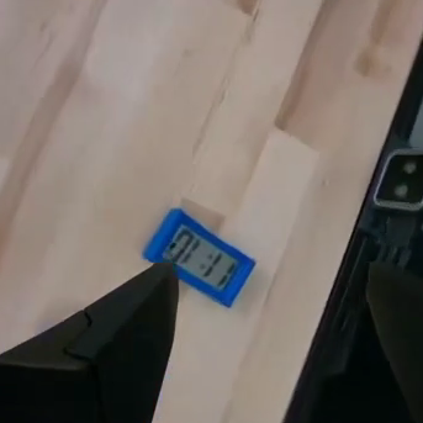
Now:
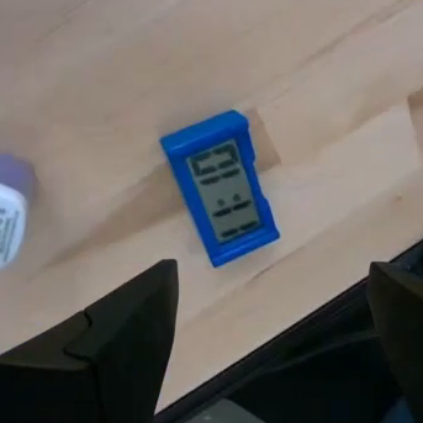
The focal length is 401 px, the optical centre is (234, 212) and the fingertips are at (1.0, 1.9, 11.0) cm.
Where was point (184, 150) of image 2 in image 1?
[158, 250]
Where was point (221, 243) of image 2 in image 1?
[223, 290]
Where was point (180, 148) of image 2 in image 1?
[156, 251]
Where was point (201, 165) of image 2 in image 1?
[174, 252]
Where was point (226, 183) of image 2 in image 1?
[197, 252]
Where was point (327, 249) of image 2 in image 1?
[302, 246]
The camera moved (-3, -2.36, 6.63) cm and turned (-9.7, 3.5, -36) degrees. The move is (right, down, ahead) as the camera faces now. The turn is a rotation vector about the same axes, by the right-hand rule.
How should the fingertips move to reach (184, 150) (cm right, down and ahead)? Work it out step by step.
In image 1: (158, 250)
Lens distortion: small
With the camera's turn undone = (158, 250) rotated by (9.7, -3.5, 36) degrees = (146, 126)
Shift in x = 146 − 184 = -38 px
Pixels from centre = 146 − 234 = -88 px
Depth = (focal length × move right − pixels from centre × move ahead) ÷ shift = (401 × (-3) − (-88) × 6.63) ÷ (-38) = (-1203 − (-583.44)) ÷ (-38) = -619.56 ÷ (-38) = 16.3 cm
Right of the camera = (x − centre x) × depth ÷ focal length = (184 − 234) × 16.3 ÷ 401 = -2.0 cm
Down from the camera = (y − centre y) × depth ÷ focal length = (150 − 212) × 16.3 ÷ 401 = -2.5 cm
Offset = (right, down, depth) − fingertips = (-2.0, -2.5, 16.3) − (1.0, 1.9, 11.0) = (-3.0, -4.4, 5.3) cm
Between the fingers? no
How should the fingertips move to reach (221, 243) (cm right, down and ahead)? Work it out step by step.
In image 1: (223, 290)
Lens distortion: small
With the camera's turn undone = (223, 290) rotated by (9.7, -3.5, 36) degrees = (177, 197)
Shift in y = 197 − 243 = -46 px
Pixels from centre = 197 − 212 = -15 px
Depth = (focal length × move down − pixels from centre × move ahead) ÷ shift = (401 × (-2.36) − (-15) × 6.63) ÷ (-46) = (-946.36 − (-99.45)) ÷ (-46) = -846.91 ÷ (-46) = 18.4 cm
Right of the camera = (x − centre x) × depth ÷ focal length = (221 − 234) × 18.4 ÷ 401 = -0.6 cm
Down from the camera = (y − centre y) × depth ÷ focal length = (243 − 212) × 18.4 ÷ 401 = 1.4 cm
Offset = (right, down, depth) − fingertips = (-0.6, 1.4, 18.4) − (1.0, 1.9, 11.0) = (-1.6, -0.5, 7.4) cm
Between the fingers? no
